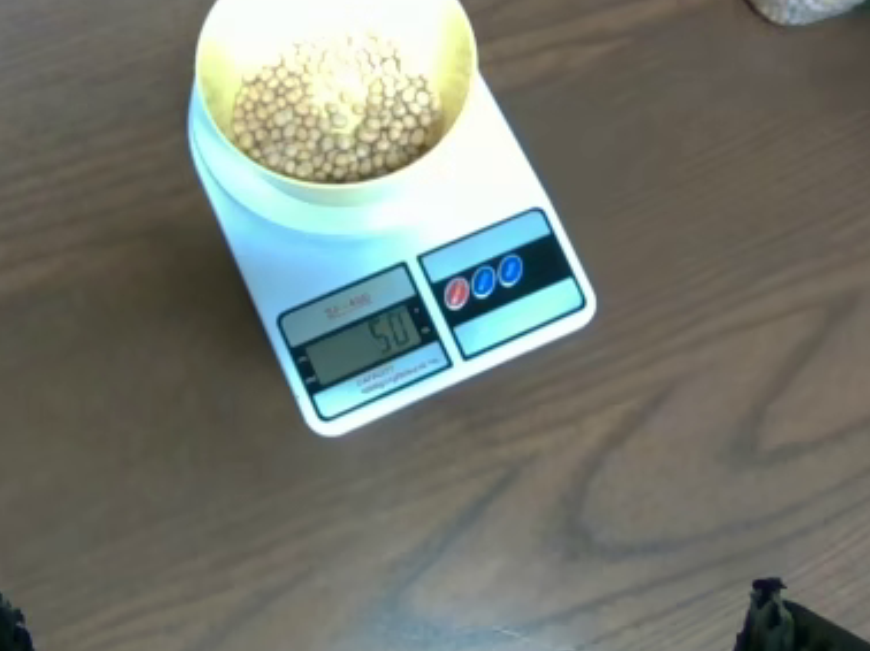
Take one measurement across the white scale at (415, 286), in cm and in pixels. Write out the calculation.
Physical size: about 15.0 cm
Edges: (245, 275), (522, 152)
Apparent size = sqrt((522 - 245)^2 + (275 - 152)^2) = 303 px
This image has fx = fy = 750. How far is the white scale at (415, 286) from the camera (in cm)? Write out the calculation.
Distance from the camera = focal length * physical size / apparent size = 750 * 15.0 / 303 = 37.1 cm
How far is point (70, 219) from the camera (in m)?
0.383
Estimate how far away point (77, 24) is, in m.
0.411
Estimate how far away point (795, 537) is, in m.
0.351
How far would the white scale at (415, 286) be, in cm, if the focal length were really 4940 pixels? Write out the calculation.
Distance from the camera = focal length * physical size / apparent size = 4940 * 15.0 / 303 = 244.6 cm
